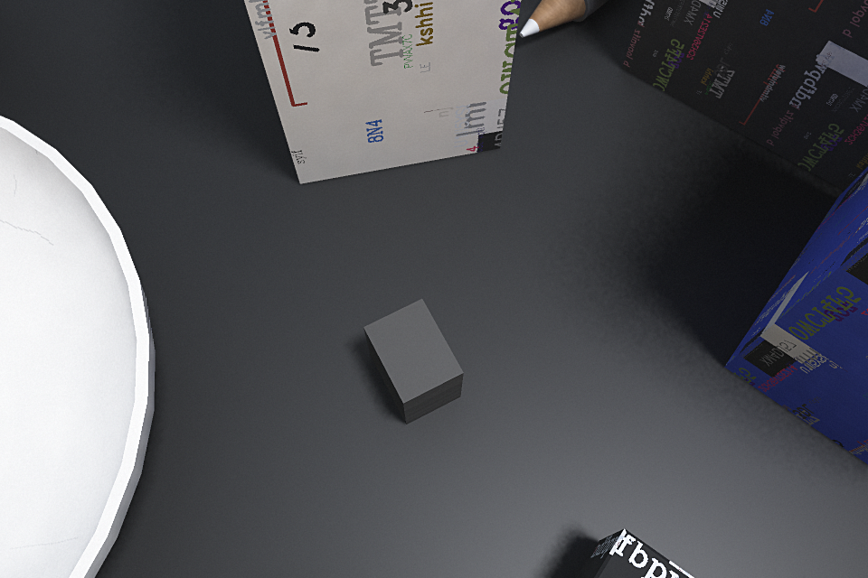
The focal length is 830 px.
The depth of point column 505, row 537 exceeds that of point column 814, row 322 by 31 mm.
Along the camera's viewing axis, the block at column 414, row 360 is 228 mm out.
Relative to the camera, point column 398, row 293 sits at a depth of 264 mm.
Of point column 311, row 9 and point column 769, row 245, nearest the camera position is point column 311, row 9.
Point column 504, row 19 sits 221 mm from the camera.
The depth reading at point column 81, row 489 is 228 mm.
